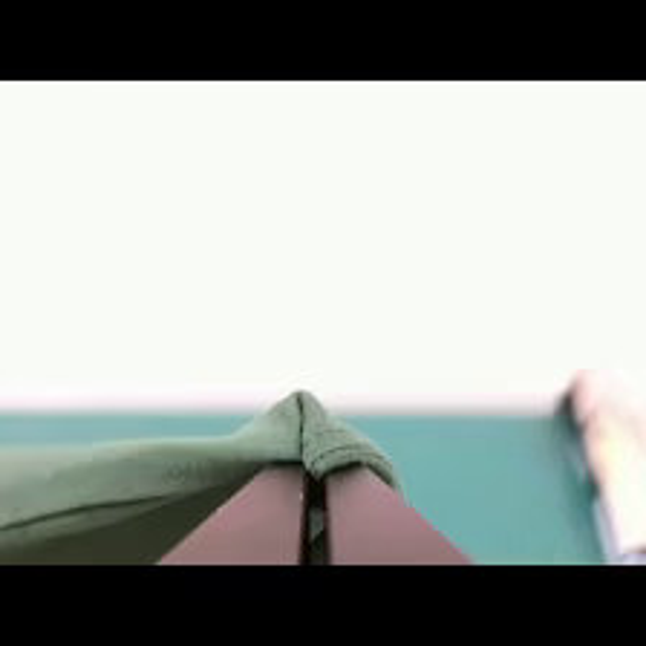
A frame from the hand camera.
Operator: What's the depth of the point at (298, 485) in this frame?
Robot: 13.8 cm
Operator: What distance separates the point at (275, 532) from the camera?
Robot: 11.6 cm
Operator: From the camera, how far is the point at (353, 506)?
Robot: 12.6 cm
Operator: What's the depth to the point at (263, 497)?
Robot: 13.2 cm
